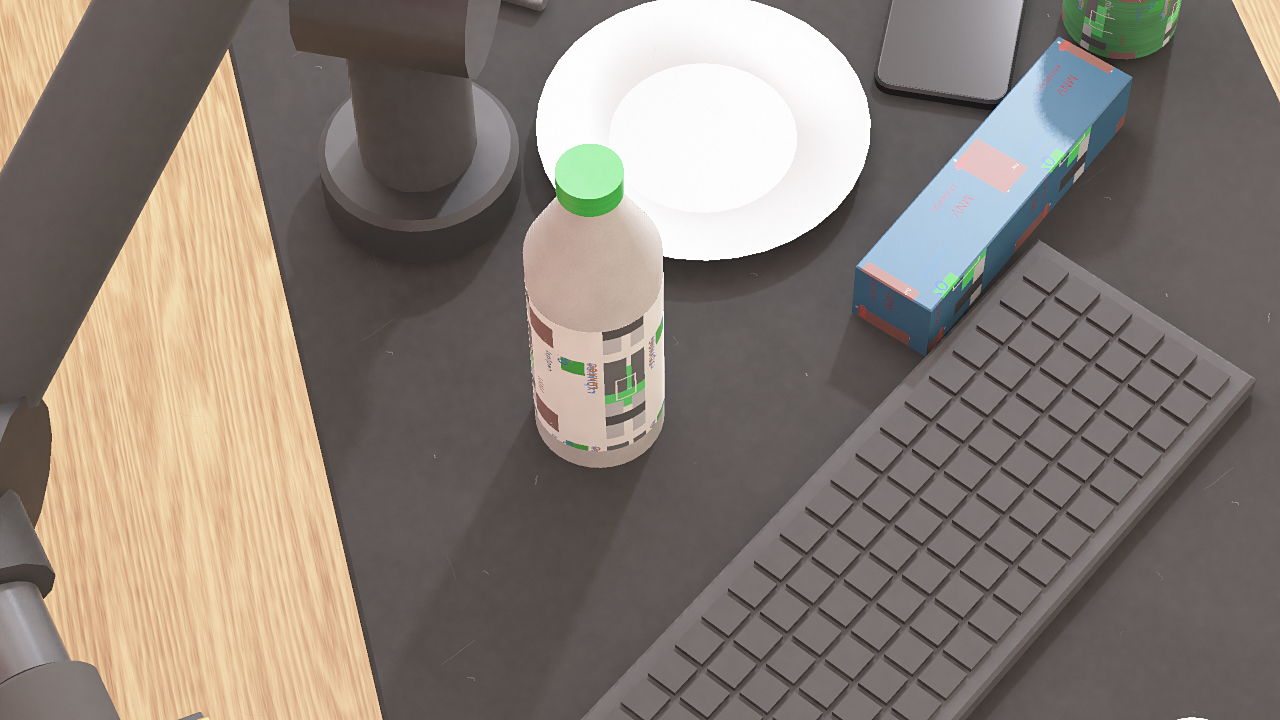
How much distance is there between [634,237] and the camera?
4.429ft

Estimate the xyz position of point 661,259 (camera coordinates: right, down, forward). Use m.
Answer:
(0.010, -0.045, 1.370)

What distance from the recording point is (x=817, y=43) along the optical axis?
1.592 metres

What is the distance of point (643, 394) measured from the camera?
1.430m

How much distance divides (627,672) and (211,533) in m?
0.949

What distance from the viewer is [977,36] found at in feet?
5.252

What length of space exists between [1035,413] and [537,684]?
10.68 inches

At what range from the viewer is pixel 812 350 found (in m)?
1.504

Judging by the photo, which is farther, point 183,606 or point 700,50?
point 183,606

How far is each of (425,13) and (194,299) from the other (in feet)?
3.441

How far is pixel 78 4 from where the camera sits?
8.440 ft

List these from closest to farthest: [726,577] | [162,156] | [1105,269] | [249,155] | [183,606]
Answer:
1. [162,156]
2. [726,577]
3. [1105,269]
4. [183,606]
5. [249,155]

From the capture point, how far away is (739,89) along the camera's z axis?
1.589m

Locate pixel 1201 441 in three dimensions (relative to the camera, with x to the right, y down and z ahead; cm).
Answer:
(26.6, 3.9, 145.8)

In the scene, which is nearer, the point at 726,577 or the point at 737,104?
the point at 726,577

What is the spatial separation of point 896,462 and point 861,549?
0.051m

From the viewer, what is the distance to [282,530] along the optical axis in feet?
7.510
